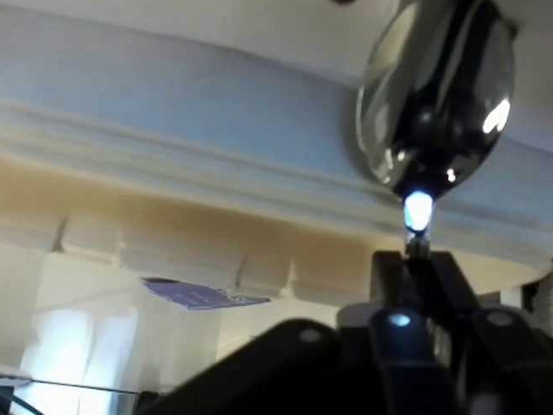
The spoon located at column 438, row 83: less than 210 mm from camera? Return a boolean.
true
The pack located at column 125, row 62: less than 300 mm from camera? Return a boolean.
true
The surface at column 131, row 401: less than 3000 mm from camera? Return a boolean.
true
